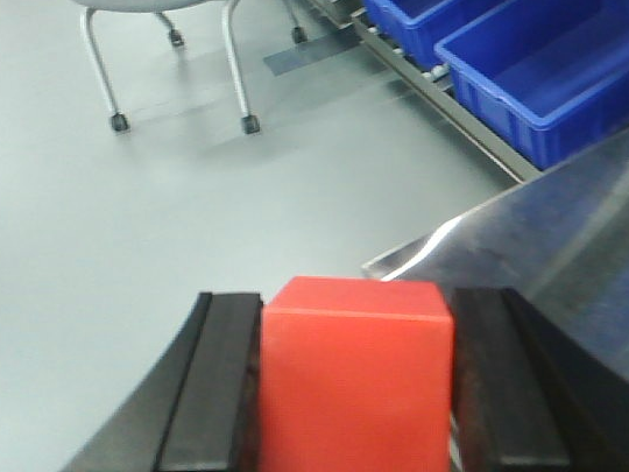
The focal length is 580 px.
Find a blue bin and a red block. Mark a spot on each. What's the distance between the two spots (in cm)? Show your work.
Blue bin: pixel (560, 67), depth ~ 102.8 cm
Red block: pixel (357, 352), depth ~ 8.5 cm
Difference across the image ~ 42.5 cm
Depth difference = 102.8 - 8.5 = 94.3 cm
Total distance = sqrt(difference across the image**2 + depth difference**2) = sqrt(42.5**2 + 94.3**2) = 103.4 cm
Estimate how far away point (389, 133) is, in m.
1.581
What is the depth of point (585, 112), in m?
1.063
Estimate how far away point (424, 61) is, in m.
1.213
